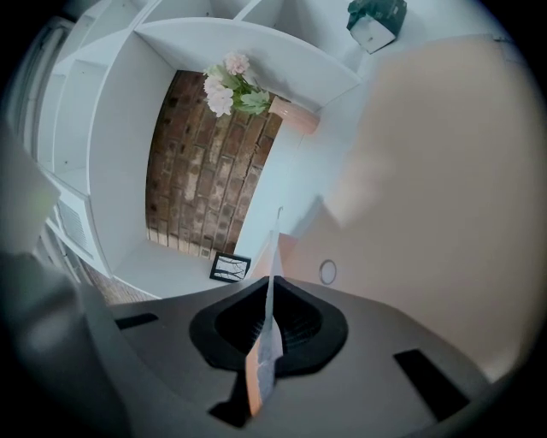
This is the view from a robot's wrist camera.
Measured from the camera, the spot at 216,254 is 50.4 cm away.
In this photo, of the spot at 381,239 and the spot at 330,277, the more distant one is the spot at 330,277.
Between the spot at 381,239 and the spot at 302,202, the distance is 17.6 cm.
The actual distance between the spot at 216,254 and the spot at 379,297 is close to 54.7 cm.
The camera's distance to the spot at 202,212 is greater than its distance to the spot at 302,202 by 27.1 cm.
